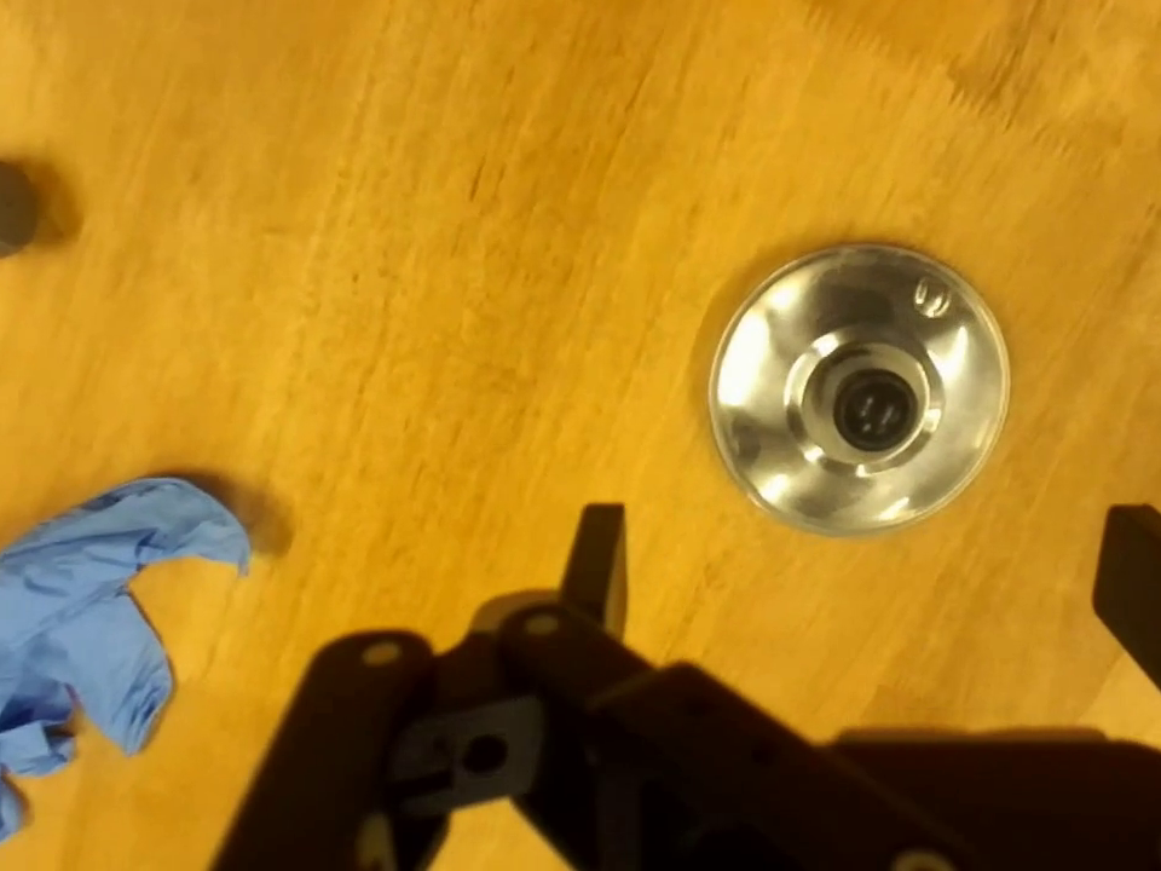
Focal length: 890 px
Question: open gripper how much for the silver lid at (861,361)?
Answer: 9.4 centimeters.

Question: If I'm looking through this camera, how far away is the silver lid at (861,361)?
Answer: 26.8 centimeters.

